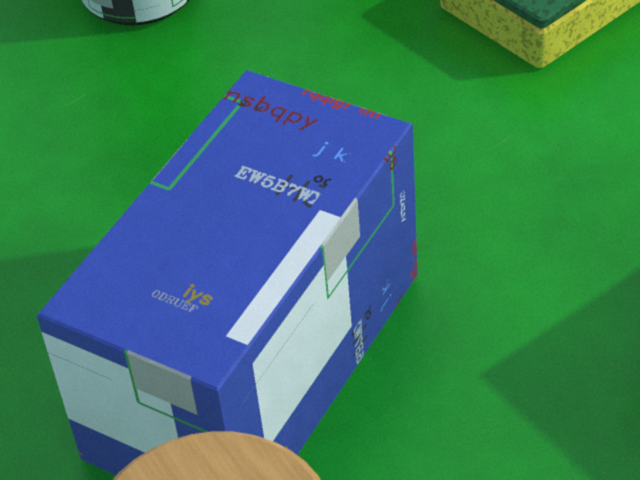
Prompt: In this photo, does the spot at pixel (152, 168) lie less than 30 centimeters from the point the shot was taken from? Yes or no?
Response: No.

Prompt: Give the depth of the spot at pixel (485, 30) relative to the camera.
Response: 67.2 centimeters.

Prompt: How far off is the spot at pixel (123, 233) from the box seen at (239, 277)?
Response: 4.3 centimeters.

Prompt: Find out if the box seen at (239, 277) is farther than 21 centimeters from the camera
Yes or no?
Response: Yes.

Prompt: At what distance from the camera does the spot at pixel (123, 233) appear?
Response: 50.2 centimeters.

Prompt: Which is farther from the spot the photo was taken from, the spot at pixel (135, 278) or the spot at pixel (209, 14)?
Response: The spot at pixel (209, 14).

